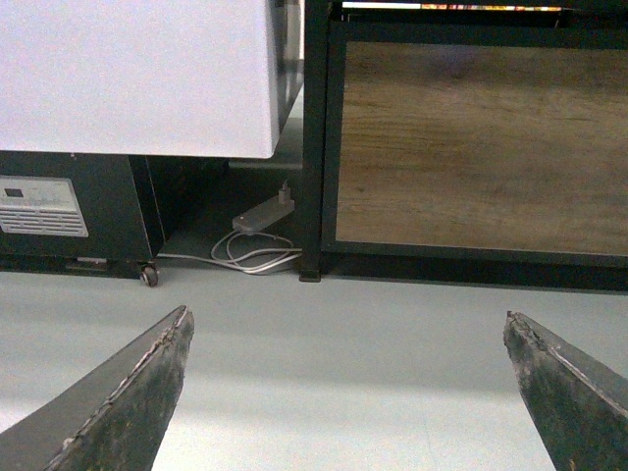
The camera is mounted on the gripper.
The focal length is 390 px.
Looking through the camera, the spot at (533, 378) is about 9 cm away.
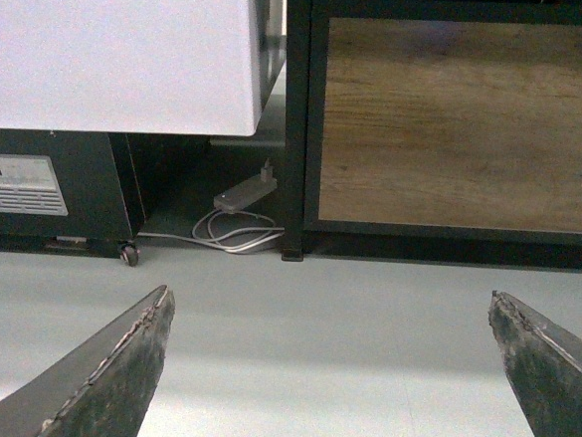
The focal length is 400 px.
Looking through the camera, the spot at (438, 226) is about 89 cm away.
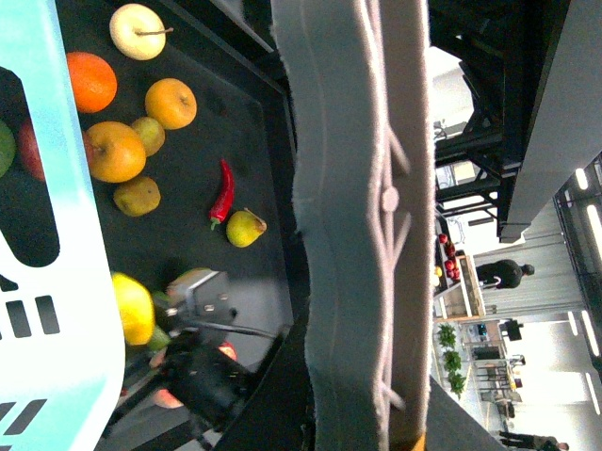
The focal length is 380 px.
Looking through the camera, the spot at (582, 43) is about 28 cm away.
